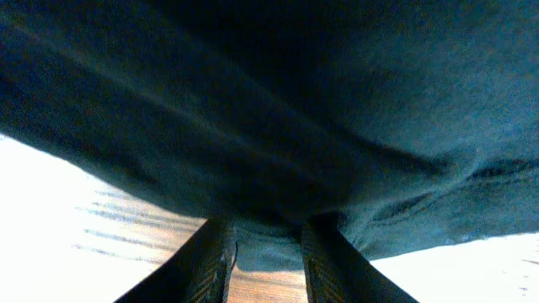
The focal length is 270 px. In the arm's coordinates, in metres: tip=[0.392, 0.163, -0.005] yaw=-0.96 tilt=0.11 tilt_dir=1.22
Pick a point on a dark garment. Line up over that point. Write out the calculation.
Dark garment: at (266, 114)
Where the gripper would land: (267, 240)
Error right in the picture ~ -0.001 m
Error up in the picture ~ 0.048 m
Picture right, in the arm's axes = (cos(yaw), sin(yaw)) = (cos(-0.96), sin(-0.96)) = (0.574, -0.819)
Picture up, in the arm's axes = (-sin(yaw), cos(yaw)) = (0.819, 0.574)
Move = error right * picture right + error up * picture up = -0.001 * (0.574, -0.819) + 0.048 * (0.819, 0.574) = (0.039, 0.028) m
Target = tip + move = (0.392, 0.163) + (0.039, 0.028) = (0.431, 0.191) m
Length of the move = sqrt(0.039**2 + 0.028**2) = 0.048 m
Lined up before moving (within 0.02 m)? 0.048 >= 0.02, so no
